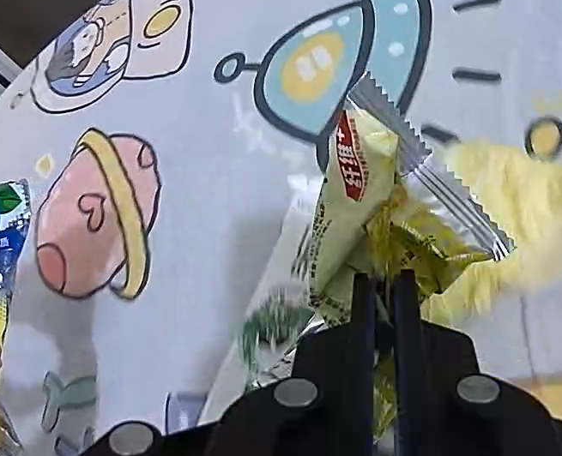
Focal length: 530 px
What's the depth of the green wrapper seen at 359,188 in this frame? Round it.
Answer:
I'd estimate 12 cm.
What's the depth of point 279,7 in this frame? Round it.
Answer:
I'd estimate 41 cm.
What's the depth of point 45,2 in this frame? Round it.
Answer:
I'd estimate 135 cm.
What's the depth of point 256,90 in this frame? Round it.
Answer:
I'd estimate 37 cm.
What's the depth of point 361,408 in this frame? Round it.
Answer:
I'd estimate 8 cm.
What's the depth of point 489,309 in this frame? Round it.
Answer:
I'd estimate 23 cm.
